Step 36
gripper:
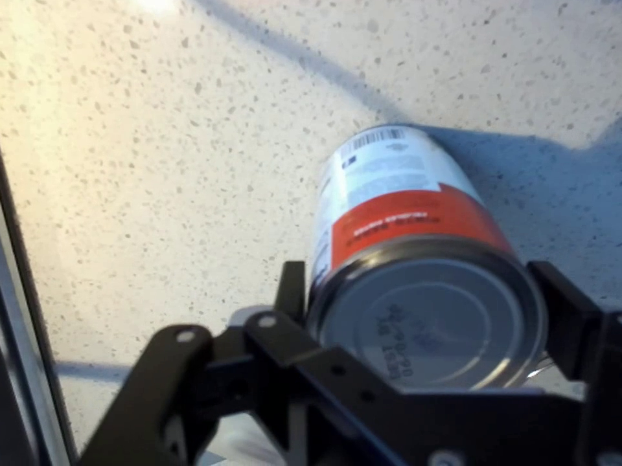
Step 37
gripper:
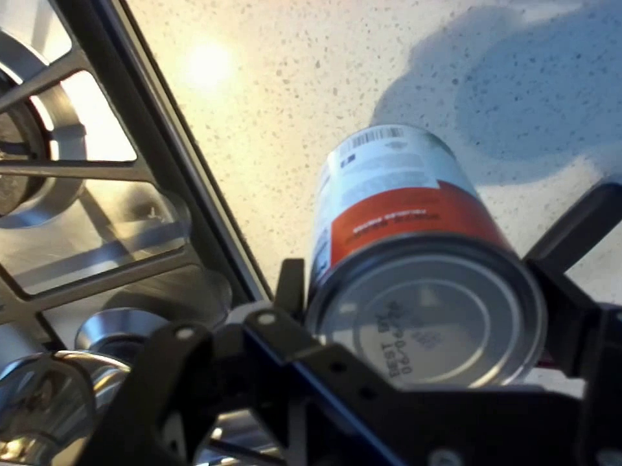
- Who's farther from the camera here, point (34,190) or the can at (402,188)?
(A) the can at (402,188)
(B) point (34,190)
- B
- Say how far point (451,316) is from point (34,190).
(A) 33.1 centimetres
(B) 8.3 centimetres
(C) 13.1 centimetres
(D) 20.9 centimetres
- A
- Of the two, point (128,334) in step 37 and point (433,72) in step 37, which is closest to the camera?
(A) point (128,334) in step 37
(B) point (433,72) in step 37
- B
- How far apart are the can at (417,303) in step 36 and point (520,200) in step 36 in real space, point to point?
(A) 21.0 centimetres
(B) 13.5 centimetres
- B
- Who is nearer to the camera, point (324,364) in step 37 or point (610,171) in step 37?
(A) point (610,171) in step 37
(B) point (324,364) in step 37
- B
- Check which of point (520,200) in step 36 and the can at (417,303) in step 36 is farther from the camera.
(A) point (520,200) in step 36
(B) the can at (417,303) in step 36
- A
